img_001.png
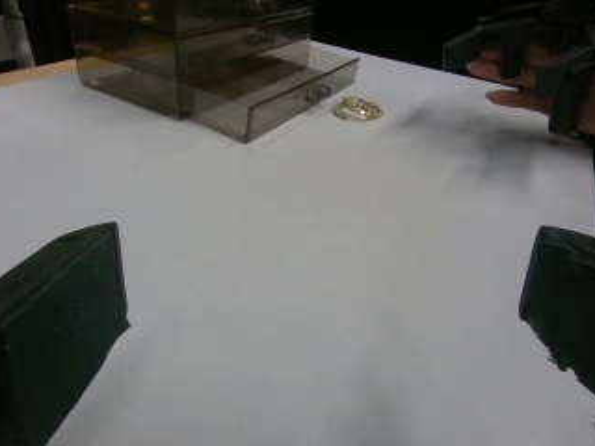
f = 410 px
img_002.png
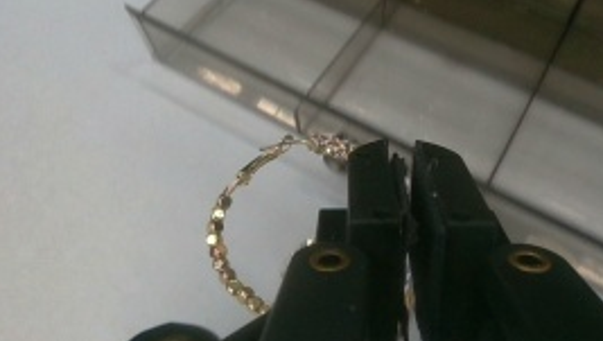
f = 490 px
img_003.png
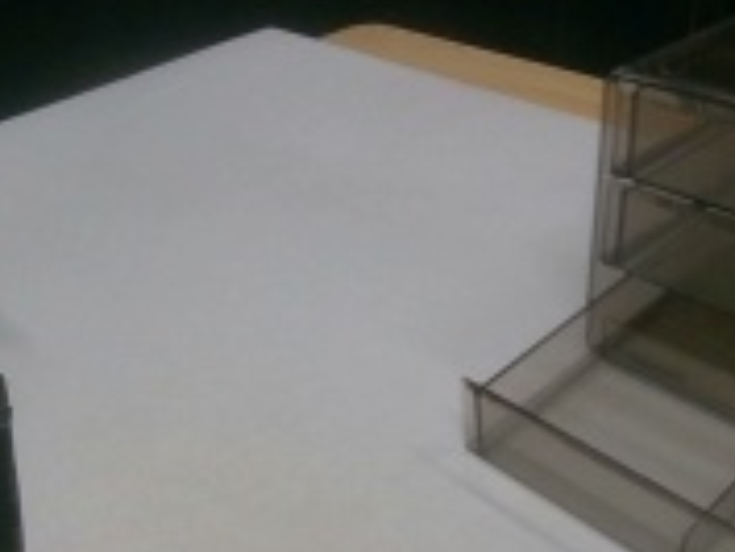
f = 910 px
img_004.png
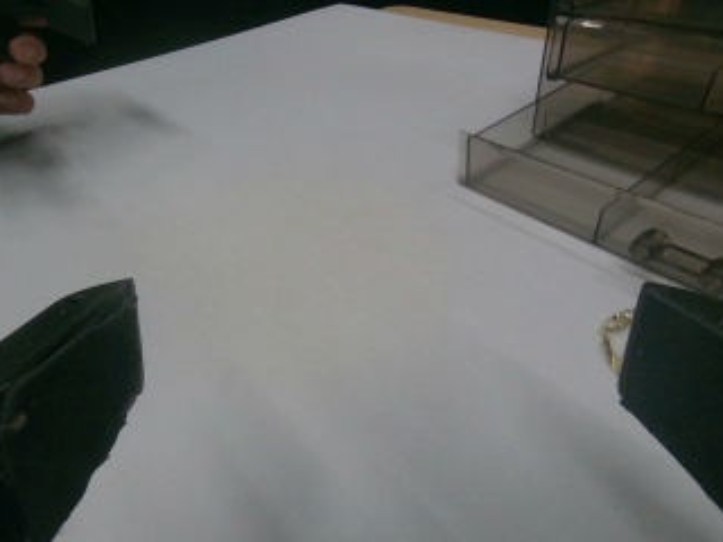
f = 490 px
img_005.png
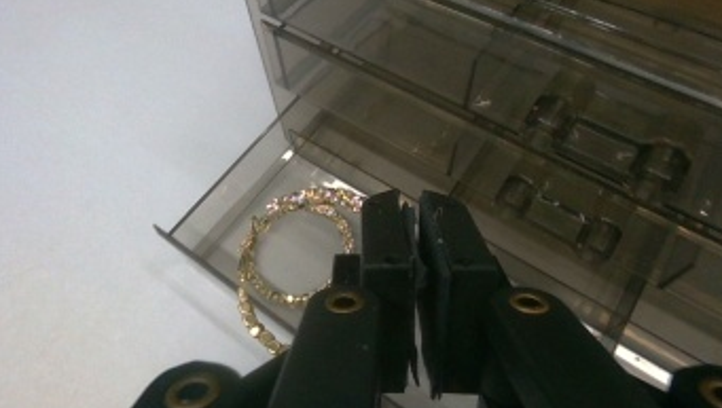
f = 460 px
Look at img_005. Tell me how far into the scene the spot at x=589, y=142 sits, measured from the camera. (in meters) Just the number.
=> 0.11
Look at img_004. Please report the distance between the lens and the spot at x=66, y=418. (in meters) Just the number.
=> 0.06
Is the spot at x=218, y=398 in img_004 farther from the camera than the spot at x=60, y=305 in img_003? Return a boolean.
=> false
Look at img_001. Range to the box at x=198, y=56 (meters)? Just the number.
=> 0.34
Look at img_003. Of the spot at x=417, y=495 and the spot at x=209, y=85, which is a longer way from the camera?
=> spot at x=209, y=85
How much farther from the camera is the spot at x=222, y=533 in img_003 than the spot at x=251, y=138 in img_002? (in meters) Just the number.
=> 0.07
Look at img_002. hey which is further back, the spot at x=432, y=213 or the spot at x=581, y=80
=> spot at x=581, y=80
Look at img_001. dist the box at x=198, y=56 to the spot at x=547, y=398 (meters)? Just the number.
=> 0.34
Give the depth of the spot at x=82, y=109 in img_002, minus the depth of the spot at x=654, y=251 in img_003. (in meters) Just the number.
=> -0.08
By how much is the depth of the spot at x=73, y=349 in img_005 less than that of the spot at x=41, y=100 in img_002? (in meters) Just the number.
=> 0.04
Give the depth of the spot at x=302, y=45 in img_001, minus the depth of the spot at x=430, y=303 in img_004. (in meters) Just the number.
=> 0.28
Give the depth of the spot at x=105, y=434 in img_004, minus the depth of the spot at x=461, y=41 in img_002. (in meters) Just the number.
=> -0.14
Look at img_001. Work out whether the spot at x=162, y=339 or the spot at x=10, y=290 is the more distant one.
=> spot at x=162, y=339
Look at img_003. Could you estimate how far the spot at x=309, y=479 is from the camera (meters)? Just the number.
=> 0.29
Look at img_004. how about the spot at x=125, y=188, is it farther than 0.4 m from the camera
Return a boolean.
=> false
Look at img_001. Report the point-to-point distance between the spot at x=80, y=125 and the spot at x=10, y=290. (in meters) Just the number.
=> 0.31
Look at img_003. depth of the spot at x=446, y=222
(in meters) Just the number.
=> 0.42
